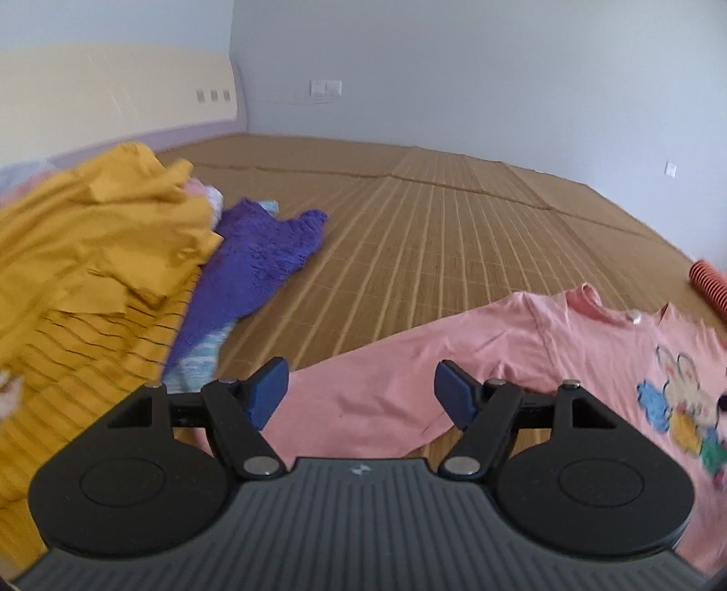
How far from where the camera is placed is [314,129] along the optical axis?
1.665 metres

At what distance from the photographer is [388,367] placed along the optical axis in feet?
0.897

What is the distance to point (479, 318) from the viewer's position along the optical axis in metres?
0.329

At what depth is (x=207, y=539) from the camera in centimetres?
3.9

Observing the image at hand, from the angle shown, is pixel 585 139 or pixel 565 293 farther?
pixel 585 139

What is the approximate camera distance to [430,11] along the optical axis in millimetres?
1260

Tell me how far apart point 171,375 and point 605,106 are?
2.140 metres

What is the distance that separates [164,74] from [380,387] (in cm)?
150.1

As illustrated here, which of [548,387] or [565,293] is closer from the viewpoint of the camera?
[548,387]

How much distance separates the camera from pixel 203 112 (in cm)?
130.7

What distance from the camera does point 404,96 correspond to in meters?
1.523

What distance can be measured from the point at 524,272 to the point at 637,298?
0.212 m

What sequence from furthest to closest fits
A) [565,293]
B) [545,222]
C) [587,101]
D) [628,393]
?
[587,101] → [545,222] → [565,293] → [628,393]

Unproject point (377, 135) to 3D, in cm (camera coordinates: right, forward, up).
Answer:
(6.7, 164.6, 81.4)

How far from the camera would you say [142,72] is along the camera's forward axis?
2.949ft

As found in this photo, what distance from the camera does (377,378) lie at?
0.264 meters

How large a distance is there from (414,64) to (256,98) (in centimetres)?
87.2

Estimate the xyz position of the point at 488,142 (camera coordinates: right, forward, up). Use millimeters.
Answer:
(642, 1565, 777)

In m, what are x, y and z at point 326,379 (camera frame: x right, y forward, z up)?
(-0.030, 0.261, -0.070)

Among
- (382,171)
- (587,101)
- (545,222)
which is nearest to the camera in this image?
(545,222)

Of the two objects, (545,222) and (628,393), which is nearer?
(628,393)

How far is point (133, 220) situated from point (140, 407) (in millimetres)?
265

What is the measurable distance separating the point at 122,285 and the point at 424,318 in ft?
0.984
